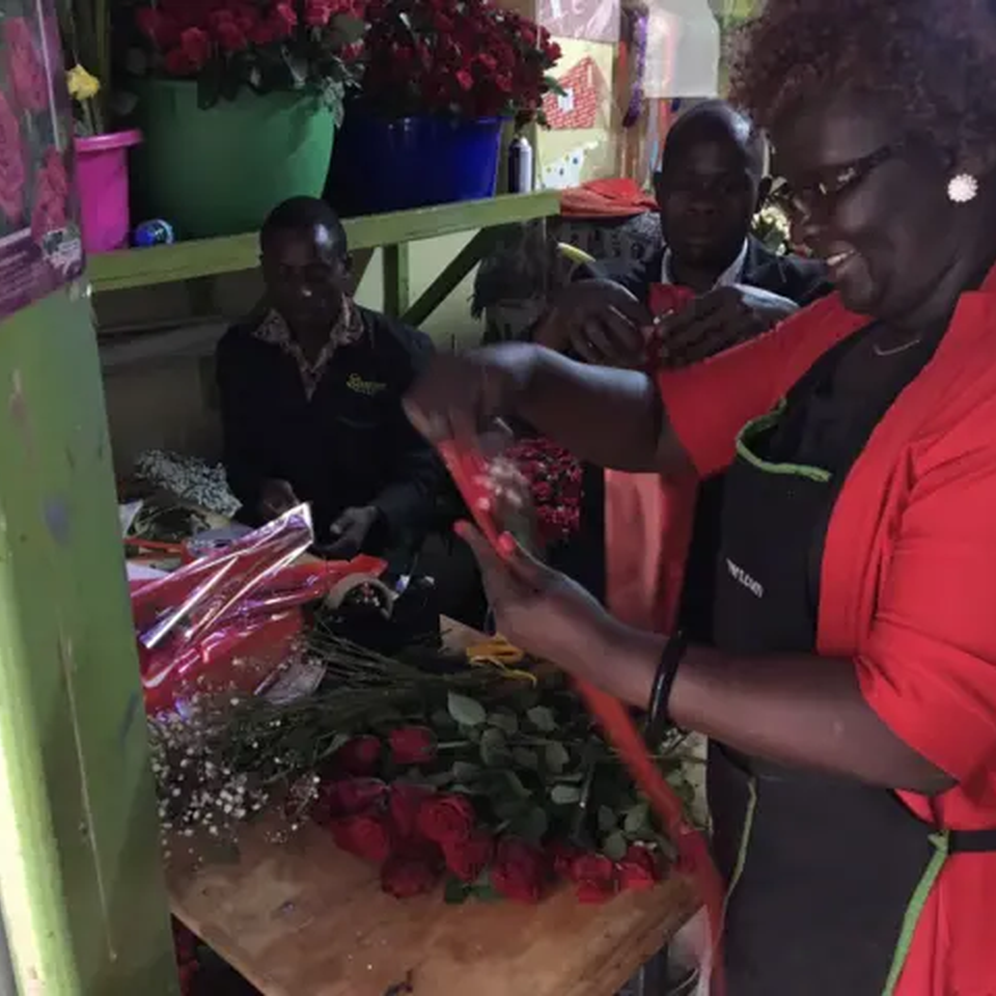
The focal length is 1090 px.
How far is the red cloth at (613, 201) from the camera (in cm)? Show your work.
Edges: (560, 197), (654, 198)
Actual size ~ 25.4 cm
Apparent size = sqrt((654 - 560)**2 + (198 - 197)**2) = 94 px
Depth = focal length * actual size / apparent size = 1090 * 25.4 / 94 = 294.5 cm
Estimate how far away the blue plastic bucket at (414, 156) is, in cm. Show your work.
Edges: (330, 161), (498, 173)
Actual size ~ 29.9 cm
Apparent size = sqrt((498 - 330)**2 + (173 - 161)**2) = 168 px
Depth = focal length * actual size / apparent size = 1090 * 29.9 / 168 = 194.0 cm
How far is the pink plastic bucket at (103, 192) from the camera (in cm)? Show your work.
Edges: (107, 133), (113, 251)
Actual size ~ 15.6 cm
Apparent size = sqrt((113 - 107)**2 + (251 - 133)**2) = 118 px
Depth = focal length * actual size / apparent size = 1090 * 15.6 / 118 = 144.1 cm
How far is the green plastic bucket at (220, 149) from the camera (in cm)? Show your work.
Edges: (133, 158), (330, 158)
Actual size ~ 28.6 cm
Apparent size = 330 - 133 = 197 px
Depth = focal length * actual size / apparent size = 1090 * 28.6 / 197 = 158.2 cm
